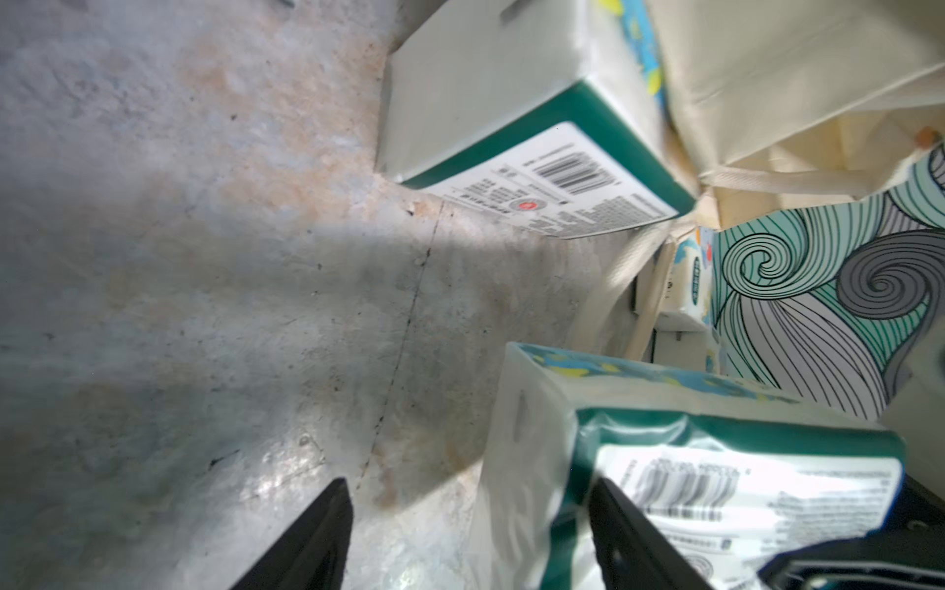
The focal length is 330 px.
Checking alignment with the canvas bag at x=805, y=87: does the arm go left or right?
Answer:
right
The canvas bag at x=805, y=87: still ahead of the fingertips after they advance 5 cm in the direction they face?
Answer:
yes
